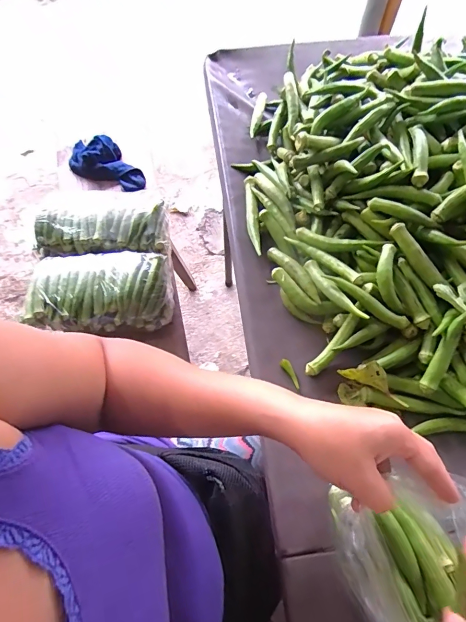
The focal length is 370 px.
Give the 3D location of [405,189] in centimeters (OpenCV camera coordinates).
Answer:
(21.5, -15.1, 46.4)

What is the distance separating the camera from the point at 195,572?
0.358 meters

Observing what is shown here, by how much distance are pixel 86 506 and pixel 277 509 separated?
22.0cm

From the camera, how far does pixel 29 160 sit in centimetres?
156.8

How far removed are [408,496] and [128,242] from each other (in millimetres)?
660

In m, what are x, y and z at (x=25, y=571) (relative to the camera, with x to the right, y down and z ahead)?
(-0.111, 0.139, 0.199)

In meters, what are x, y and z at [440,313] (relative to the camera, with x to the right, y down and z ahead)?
(0.246, 0.003, 0.442)

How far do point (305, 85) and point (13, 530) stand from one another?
70.5 centimetres

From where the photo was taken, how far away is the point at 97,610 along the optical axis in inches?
8.87

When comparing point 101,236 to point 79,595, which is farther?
point 101,236

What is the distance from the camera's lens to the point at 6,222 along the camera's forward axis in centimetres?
143.1

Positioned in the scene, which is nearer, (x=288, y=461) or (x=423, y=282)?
(x=288, y=461)

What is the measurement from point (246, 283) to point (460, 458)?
0.328m

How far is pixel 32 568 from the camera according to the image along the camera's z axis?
0.202 m

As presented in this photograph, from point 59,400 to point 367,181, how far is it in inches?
16.94

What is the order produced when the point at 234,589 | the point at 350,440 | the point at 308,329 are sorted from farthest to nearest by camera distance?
the point at 308,329 > the point at 234,589 > the point at 350,440

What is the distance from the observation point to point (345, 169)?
0.476 metres

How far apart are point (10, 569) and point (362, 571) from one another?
0.251 meters

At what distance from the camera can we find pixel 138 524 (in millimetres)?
272

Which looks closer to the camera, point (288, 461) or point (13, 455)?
point (13, 455)

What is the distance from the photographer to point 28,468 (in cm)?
22.5

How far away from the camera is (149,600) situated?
0.252 meters

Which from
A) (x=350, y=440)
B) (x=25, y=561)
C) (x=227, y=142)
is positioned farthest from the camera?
(x=227, y=142)
